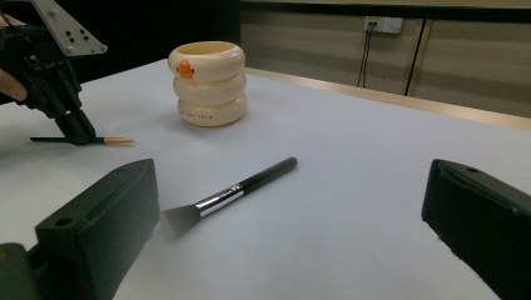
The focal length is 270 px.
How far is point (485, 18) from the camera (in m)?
0.84
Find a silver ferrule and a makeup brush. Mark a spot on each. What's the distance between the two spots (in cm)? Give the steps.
Silver ferrule: at (226, 196), depth ≈ 24.9 cm
Makeup brush: at (179, 218), depth ≈ 22.7 cm
Gap in the image plane ≈ 3.8 cm
Depth gap = 24.9 − 22.7 = 2.2 cm
Straight-line distance = √(gap in the image plane² + depth gap²) = √(3.8² + 2.2²) = 4.4 cm
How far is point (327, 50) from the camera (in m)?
1.53
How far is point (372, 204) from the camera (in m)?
0.25
